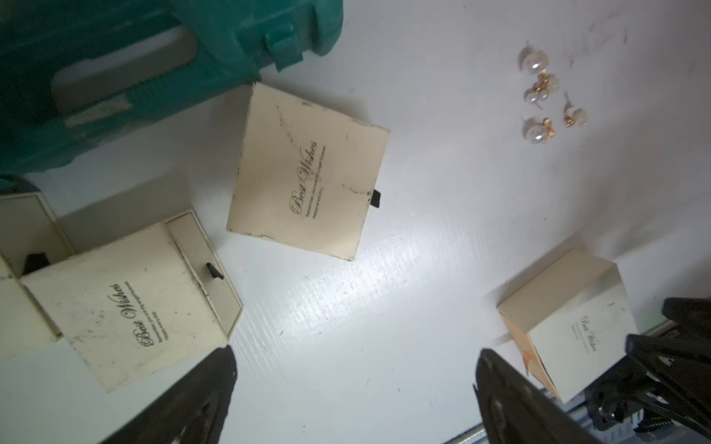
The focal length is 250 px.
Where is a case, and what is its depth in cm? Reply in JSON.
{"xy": [308, 172], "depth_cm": 14.0}
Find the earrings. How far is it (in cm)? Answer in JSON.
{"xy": [539, 97], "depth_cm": 18.2}
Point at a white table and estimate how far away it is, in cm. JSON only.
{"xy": [384, 308], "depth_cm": 20.4}
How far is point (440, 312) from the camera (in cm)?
21.4
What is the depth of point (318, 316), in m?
0.195
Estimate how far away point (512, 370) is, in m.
0.081
